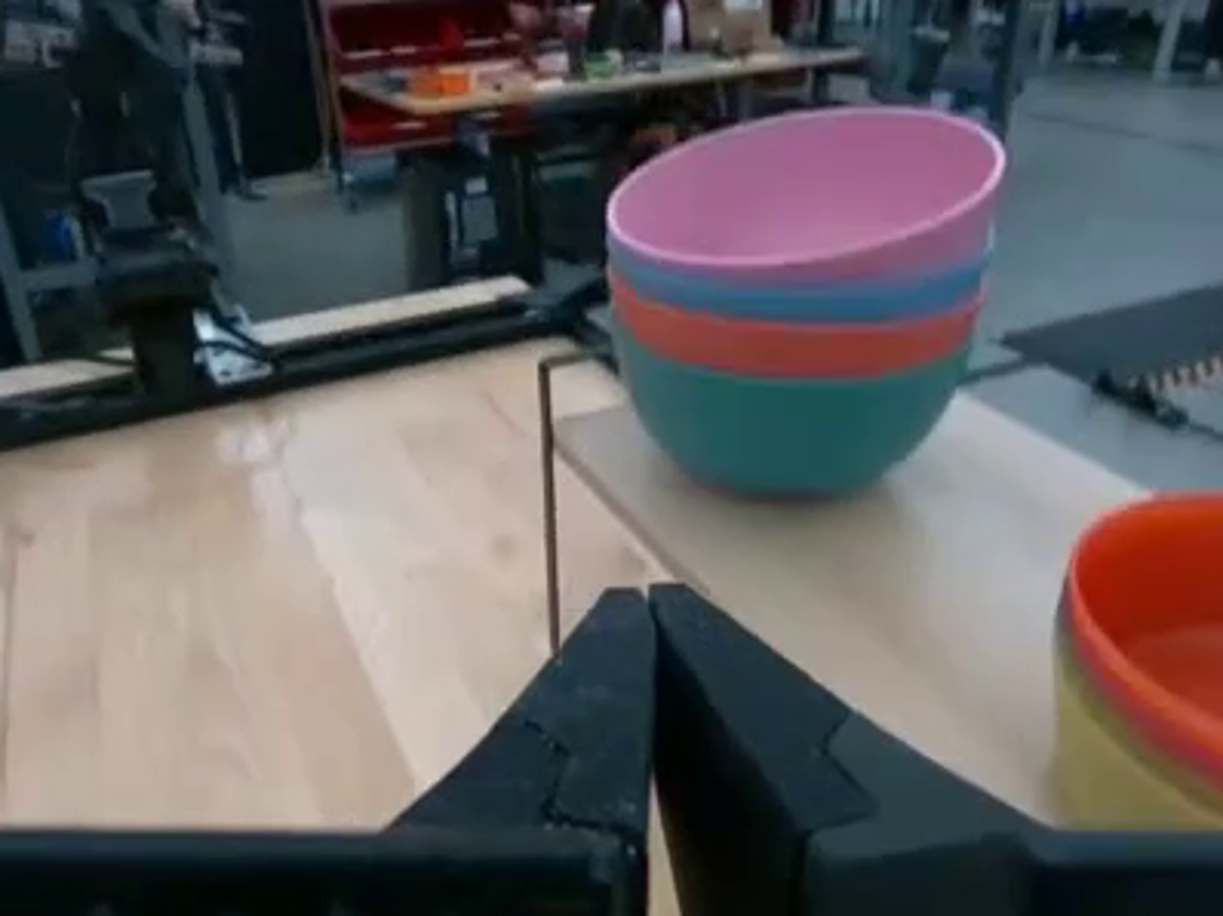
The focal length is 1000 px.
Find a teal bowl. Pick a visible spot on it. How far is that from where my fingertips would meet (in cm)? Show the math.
Where the fingertips would meet: at (638, 627), depth ≈ 10.9 cm
Teal bowl: at (766, 434), depth ≈ 36.4 cm
Forward = object depth - fingertip depth = 36.4 - 10.9 = 25.5 cm
Right of the fingertips ≈ 7.2 cm
Down from the fingertips ≈ -2.7 cm
Total distance = √(forward² + right² + down²) = √(25.5² + 7.2² + (-2.7)²) = 26.6 cm
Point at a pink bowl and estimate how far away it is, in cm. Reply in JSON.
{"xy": [815, 198], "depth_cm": 44.0}
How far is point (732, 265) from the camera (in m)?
0.334
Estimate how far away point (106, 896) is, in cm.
3.5
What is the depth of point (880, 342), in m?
0.339
